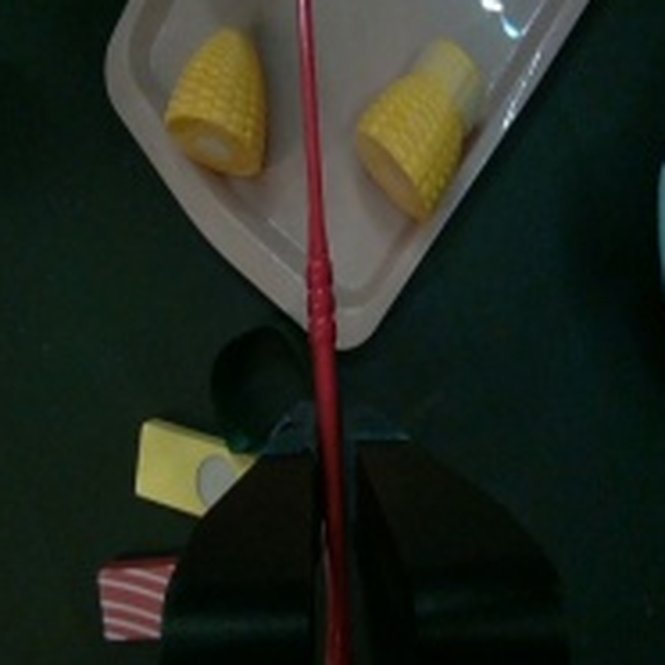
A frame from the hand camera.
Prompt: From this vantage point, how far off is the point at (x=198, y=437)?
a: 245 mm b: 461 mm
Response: a

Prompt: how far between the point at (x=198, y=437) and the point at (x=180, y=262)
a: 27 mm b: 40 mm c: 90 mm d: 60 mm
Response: d

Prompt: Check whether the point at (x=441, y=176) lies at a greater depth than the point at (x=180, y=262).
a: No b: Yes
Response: a

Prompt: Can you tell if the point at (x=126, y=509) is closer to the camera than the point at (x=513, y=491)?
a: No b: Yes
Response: a

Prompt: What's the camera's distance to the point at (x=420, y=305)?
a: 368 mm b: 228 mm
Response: b

